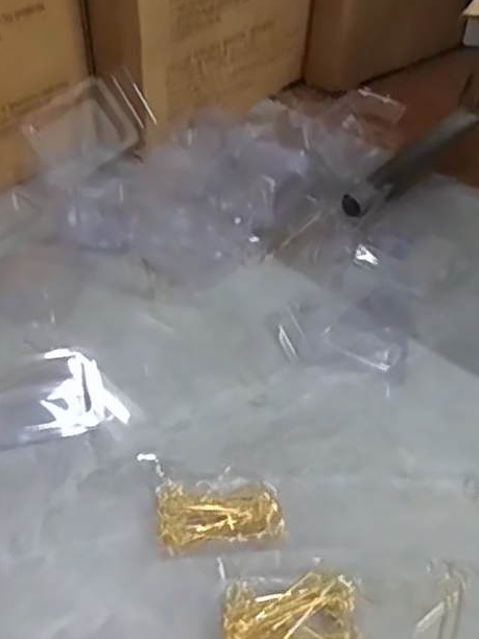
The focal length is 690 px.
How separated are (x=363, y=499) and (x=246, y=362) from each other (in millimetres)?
138

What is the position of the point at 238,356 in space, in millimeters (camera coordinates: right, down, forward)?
(-1, 28, 524)

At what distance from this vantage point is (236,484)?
428mm

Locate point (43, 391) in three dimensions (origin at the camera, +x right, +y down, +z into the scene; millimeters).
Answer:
(-140, 51, 488)

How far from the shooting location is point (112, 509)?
0.421 m

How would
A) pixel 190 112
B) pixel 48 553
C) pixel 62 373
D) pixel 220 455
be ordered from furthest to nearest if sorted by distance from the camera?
pixel 190 112
pixel 62 373
pixel 220 455
pixel 48 553

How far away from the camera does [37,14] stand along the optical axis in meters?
0.616

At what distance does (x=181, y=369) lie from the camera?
0.510 m

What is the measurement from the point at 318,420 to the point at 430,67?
61.2cm

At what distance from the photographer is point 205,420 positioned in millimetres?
475

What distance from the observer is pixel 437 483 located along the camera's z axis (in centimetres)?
44.3

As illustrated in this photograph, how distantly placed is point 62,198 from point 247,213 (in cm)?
18.3

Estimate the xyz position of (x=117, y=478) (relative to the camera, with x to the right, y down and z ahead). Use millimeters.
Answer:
(-77, 101, 436)

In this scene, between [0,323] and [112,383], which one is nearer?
[112,383]

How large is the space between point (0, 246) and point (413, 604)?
0.446 meters

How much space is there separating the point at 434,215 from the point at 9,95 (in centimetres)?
41.1

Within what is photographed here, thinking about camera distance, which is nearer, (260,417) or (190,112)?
(260,417)

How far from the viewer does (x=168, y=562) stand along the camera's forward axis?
390 millimetres

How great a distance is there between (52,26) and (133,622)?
1.707 ft

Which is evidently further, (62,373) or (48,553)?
(62,373)

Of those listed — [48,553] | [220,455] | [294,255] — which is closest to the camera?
[48,553]

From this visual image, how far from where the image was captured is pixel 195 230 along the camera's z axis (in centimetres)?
61.6

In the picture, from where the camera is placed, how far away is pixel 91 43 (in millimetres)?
661
